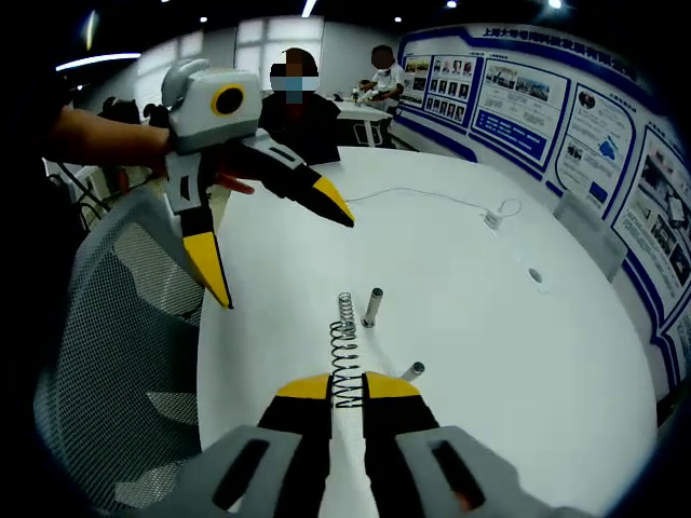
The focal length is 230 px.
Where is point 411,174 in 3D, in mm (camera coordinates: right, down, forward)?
(186, -277, 622)

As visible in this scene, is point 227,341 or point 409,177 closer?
point 227,341

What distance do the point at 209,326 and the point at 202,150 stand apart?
19.6 cm

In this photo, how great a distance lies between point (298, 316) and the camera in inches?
10.17

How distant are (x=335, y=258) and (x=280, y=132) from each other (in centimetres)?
34.7

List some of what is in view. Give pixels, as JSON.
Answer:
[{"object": "spring", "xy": [343, 357]}]

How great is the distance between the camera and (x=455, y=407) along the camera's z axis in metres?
0.193

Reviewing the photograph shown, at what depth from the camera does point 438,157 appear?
2.776 feet

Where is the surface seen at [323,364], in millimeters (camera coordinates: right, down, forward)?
(-27, 102, 221)

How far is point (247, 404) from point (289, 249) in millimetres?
227

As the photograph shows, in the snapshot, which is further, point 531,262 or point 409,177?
point 409,177

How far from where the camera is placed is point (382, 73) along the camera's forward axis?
74.68 inches

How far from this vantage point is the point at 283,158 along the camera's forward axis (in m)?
0.172

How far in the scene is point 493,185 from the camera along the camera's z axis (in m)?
0.727

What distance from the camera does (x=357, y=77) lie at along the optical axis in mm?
3246

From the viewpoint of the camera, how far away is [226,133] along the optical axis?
14.0 centimetres

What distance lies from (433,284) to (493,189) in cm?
63.0

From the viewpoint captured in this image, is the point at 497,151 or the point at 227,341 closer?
the point at 227,341
